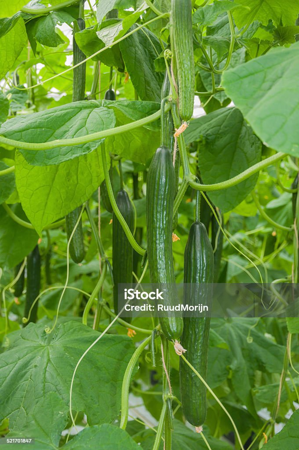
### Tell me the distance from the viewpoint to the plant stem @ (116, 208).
It's about 43.3in away.

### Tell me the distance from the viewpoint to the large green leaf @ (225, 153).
It's about 53.3in away.

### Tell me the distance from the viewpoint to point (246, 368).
It's about 62.6in away.

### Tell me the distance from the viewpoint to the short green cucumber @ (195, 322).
It's about 39.9in away.

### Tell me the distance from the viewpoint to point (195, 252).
It's about 39.6in away.

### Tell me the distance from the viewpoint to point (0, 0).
It's about 41.7in away.

